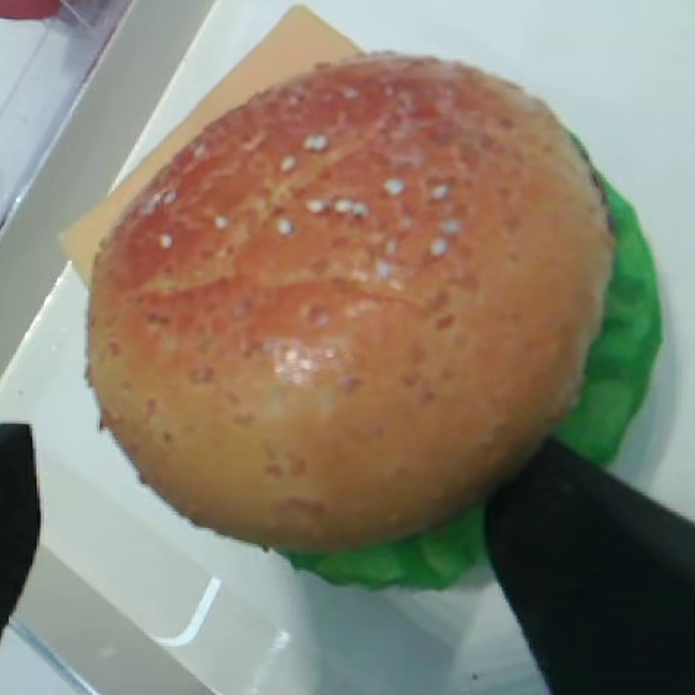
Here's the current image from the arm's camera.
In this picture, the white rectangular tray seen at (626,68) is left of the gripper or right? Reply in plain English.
In this image, the white rectangular tray seen at (626,68) sits on the gripper's right.
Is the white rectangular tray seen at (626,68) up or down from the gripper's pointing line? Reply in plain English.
To aim directly at the white rectangular tray seen at (626,68), the end effector must shift, in its own frame, up.
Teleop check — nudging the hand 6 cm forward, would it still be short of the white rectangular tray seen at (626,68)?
Yes.
